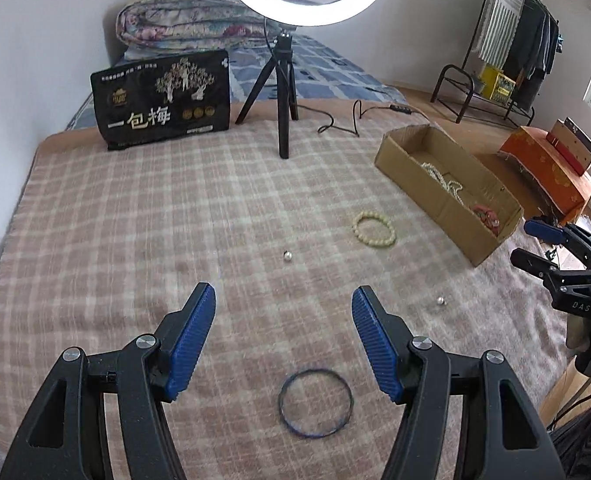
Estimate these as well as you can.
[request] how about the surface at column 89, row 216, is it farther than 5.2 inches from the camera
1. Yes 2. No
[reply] 1
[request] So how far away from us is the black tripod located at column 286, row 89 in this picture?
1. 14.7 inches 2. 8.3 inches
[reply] 1
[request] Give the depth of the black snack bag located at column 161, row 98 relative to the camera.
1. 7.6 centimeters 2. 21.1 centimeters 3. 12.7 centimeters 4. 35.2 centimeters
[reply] 4
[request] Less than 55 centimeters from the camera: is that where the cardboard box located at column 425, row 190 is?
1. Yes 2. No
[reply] 1
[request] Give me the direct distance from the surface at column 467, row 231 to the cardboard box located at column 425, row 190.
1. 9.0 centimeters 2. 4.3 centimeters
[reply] 1
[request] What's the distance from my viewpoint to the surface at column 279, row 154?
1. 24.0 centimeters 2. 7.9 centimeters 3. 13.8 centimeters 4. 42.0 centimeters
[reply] 4
